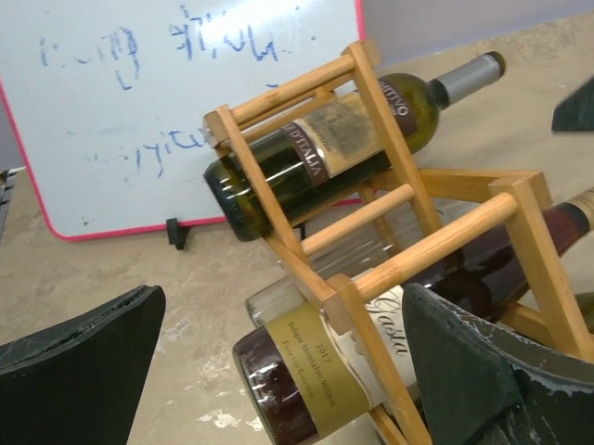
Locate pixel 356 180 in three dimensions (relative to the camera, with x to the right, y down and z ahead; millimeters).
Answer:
(51, -35, 337)

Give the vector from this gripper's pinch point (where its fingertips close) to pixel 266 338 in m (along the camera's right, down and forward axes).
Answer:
(-0.011, 0.040, 0.079)

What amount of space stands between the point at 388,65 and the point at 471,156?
22.2 cm

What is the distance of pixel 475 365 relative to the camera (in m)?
0.087

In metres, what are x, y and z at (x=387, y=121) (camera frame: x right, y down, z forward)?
(0.065, -0.073, 0.288)

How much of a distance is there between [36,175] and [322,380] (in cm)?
45.6

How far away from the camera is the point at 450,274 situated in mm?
253

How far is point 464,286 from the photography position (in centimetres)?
25.1

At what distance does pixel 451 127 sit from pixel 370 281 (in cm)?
41.8

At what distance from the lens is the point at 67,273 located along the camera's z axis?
0.505 meters

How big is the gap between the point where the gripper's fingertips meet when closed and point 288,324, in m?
0.088

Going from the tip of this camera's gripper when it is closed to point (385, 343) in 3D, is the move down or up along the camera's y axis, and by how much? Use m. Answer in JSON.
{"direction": "down", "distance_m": 0.040}

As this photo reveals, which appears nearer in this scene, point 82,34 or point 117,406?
point 117,406

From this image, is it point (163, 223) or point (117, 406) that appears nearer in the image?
point (117, 406)

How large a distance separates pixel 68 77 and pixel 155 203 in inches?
6.63

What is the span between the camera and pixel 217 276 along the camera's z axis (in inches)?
18.44

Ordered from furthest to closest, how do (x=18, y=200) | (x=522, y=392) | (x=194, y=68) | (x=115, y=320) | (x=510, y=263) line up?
1. (x=18, y=200)
2. (x=194, y=68)
3. (x=510, y=263)
4. (x=115, y=320)
5. (x=522, y=392)

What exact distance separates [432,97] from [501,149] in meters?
0.214

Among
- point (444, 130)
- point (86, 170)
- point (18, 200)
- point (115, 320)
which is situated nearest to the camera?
point (115, 320)

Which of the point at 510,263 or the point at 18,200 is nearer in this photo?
the point at 510,263

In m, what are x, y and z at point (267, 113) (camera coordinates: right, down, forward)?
(-0.021, -0.077, 0.284)

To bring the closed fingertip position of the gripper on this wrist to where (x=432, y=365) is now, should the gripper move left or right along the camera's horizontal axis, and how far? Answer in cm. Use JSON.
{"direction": "right", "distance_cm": 4.6}

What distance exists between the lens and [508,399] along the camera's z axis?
0.241 feet

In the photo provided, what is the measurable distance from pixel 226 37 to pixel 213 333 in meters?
0.314

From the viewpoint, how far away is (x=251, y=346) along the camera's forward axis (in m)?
0.227

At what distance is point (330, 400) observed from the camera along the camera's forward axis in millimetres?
212

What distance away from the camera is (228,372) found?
40.5 centimetres
